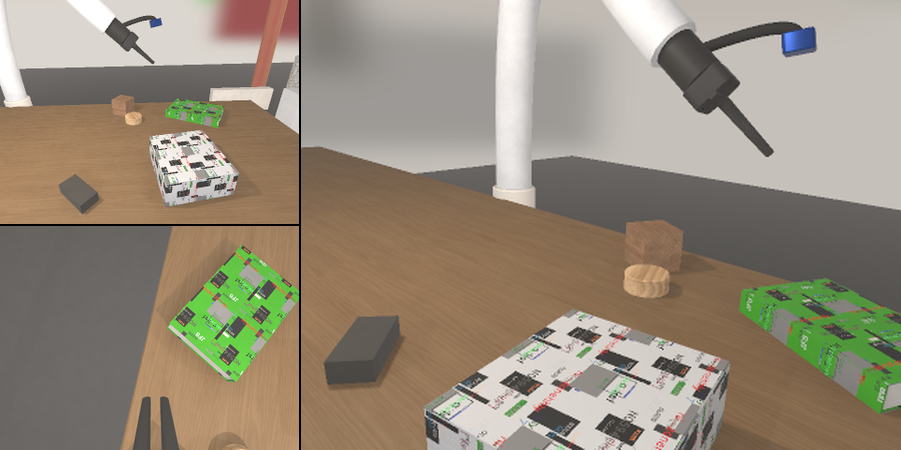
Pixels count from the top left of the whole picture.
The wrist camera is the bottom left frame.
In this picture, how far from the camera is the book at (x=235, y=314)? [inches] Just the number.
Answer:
10.6
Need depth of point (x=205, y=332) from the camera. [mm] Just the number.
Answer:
261
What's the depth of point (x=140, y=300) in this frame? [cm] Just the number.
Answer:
106.2
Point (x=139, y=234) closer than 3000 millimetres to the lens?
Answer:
Yes
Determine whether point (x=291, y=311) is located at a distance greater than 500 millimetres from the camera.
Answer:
No
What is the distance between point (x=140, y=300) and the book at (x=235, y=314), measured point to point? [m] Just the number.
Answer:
0.830
